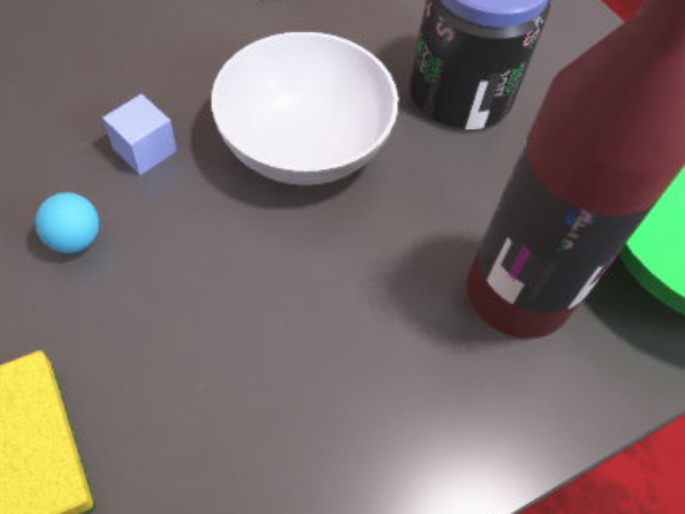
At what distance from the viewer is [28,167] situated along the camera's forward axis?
547mm

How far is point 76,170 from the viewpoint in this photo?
0.55 metres

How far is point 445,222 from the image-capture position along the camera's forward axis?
21.46 inches

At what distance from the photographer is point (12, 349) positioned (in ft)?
1.54

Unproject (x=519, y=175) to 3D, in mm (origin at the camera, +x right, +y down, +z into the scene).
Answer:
(98, -45, 400)

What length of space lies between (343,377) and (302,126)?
0.710 ft

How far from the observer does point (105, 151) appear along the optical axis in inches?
22.05

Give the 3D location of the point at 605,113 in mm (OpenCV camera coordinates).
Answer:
(119, -65, 331)

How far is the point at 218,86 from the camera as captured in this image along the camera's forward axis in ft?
1.76

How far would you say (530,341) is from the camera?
1.633 ft

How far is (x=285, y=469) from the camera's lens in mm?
441

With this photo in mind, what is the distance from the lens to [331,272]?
1.693 feet

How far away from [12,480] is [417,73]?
1.353 ft

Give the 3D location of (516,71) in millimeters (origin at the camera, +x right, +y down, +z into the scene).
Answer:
(130, -139, 545)
